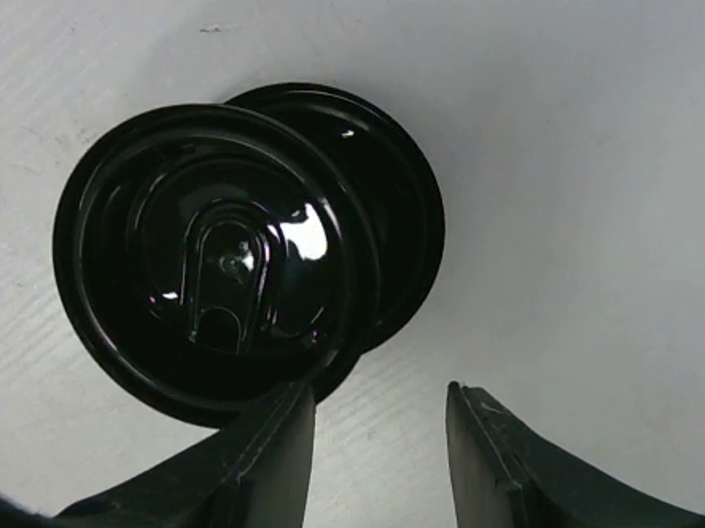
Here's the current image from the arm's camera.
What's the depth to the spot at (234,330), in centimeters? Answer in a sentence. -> From the lens, the spot at (234,330) is about 19.9 centimetres away.
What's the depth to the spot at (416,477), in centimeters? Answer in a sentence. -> From the lens, the spot at (416,477) is about 24.2 centimetres away.
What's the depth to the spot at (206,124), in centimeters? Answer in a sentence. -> From the lens, the spot at (206,124) is about 17.3 centimetres away.
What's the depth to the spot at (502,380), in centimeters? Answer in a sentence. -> From the lens, the spot at (502,380) is about 23.6 centimetres away.
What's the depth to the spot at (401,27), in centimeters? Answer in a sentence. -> From the lens, the spot at (401,27) is about 21.1 centimetres away.
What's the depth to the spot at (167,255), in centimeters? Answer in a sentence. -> From the lens, the spot at (167,255) is about 19.3 centimetres away.
